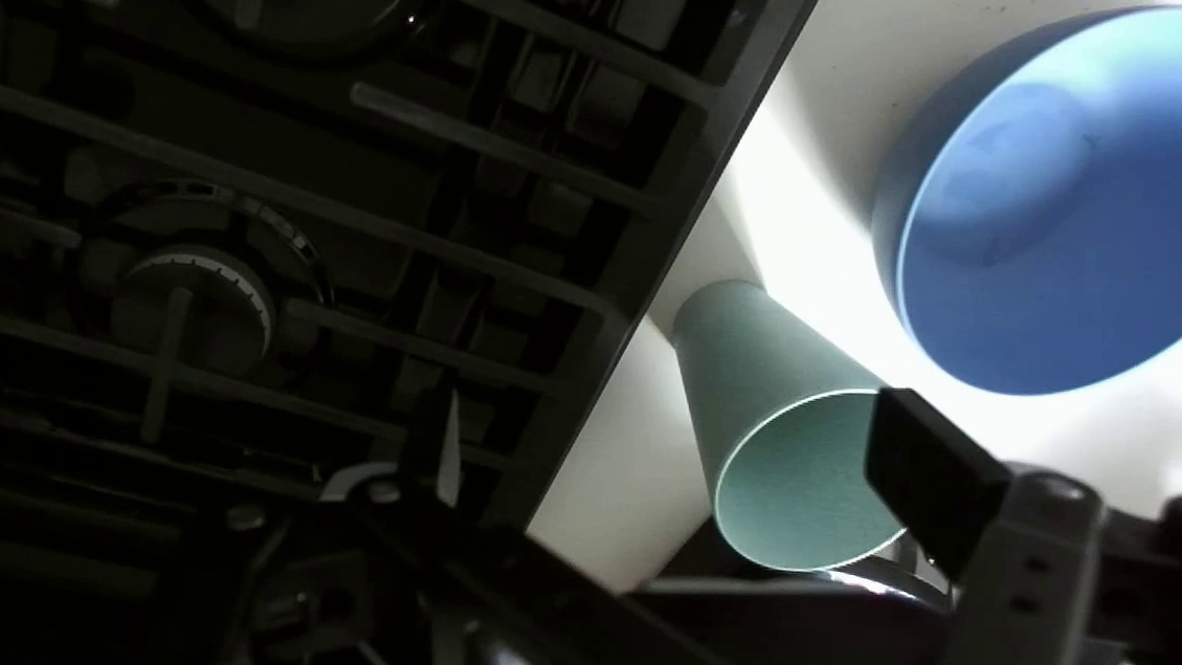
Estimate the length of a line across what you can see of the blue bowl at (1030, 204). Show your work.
True span ≈ 16.0 cm
Edge pixels: (1029, 32), (1029, 393)
Span in the image = 393 - 32 = 361 px
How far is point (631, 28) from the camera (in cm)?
32.8
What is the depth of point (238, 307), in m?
0.383
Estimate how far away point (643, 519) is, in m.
0.465
